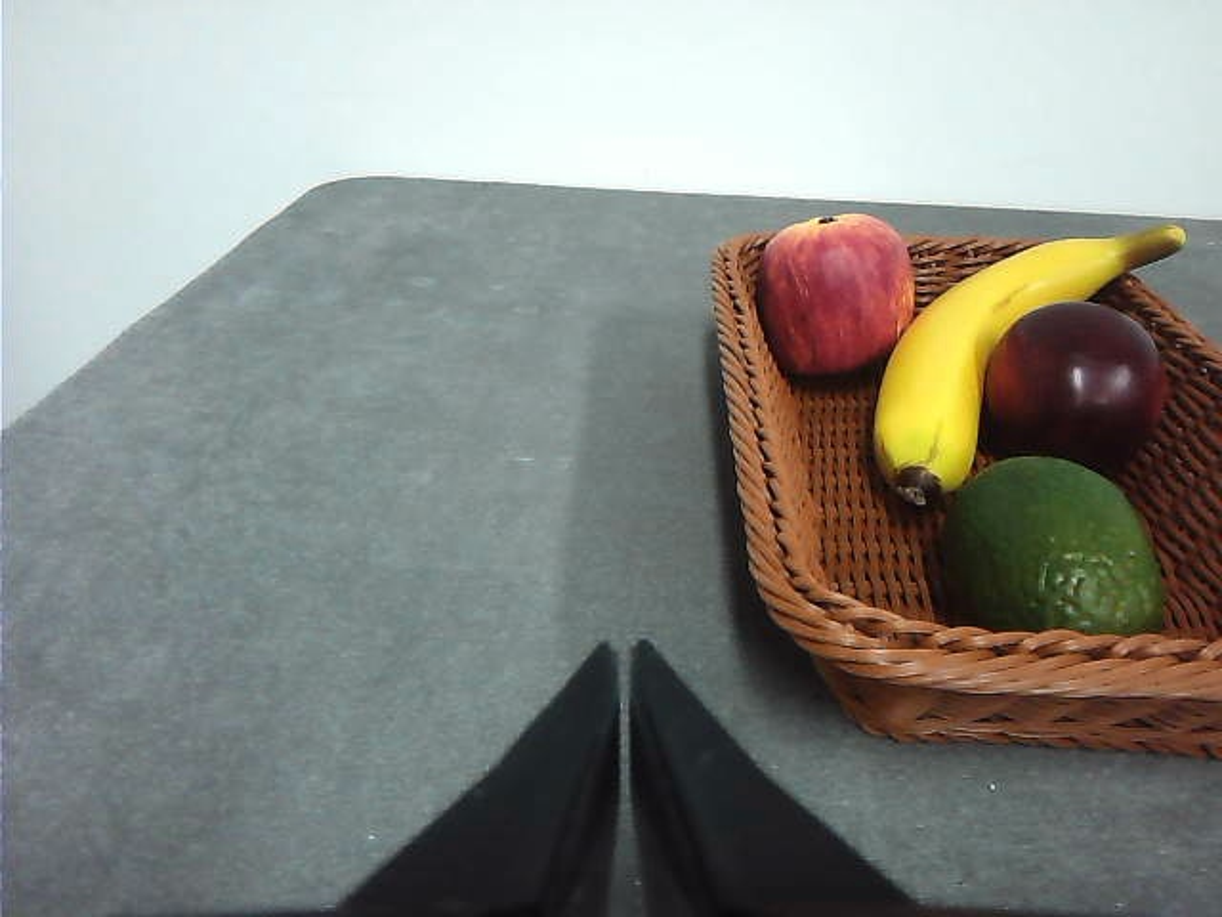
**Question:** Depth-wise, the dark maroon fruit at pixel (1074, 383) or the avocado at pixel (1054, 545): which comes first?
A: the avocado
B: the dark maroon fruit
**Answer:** A

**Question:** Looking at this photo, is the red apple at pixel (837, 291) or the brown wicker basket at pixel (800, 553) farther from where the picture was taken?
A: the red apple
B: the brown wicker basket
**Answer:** A

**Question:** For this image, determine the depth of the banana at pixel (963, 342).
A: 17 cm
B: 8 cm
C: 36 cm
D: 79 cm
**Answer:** C

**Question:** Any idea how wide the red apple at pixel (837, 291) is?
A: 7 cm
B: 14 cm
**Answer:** A

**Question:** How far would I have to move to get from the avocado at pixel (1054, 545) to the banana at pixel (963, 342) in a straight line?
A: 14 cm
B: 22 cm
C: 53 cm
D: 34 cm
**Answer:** A

